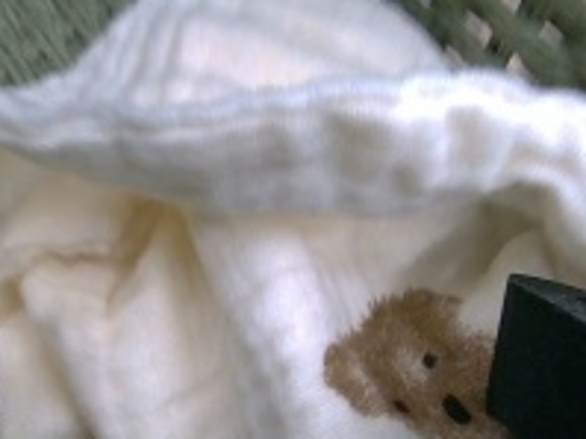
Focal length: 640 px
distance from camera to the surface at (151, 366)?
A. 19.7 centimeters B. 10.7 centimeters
B

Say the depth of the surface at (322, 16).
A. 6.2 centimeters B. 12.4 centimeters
B

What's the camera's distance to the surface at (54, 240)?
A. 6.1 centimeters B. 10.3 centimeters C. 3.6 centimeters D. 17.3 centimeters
B

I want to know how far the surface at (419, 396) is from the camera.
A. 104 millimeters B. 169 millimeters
A

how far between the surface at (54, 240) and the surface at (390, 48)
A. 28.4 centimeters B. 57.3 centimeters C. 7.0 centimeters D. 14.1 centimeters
C

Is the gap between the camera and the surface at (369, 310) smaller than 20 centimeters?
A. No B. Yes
B

